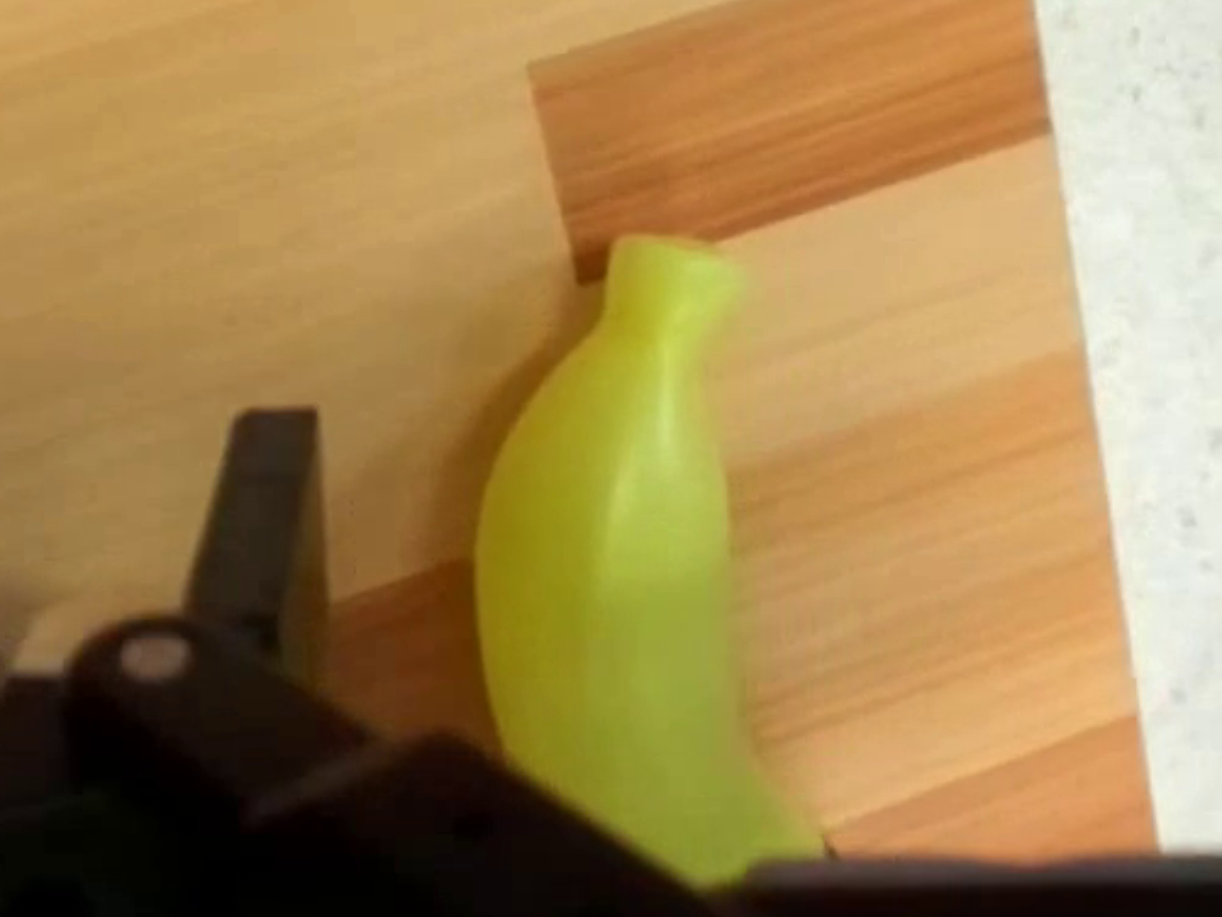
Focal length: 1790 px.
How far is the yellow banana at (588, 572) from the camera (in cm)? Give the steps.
Physical size ≈ 3.4 cm
Opposite edges: (475, 588), (733, 552)
Size in the image = √((733 - 475)² + (588 - 552)²) = 260 px
Depth = focal length × physical size / size in the image = 1790 × 3.4 / 260 = 23.4 cm
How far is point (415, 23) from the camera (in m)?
0.214
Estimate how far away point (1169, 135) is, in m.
0.853
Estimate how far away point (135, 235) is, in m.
0.213
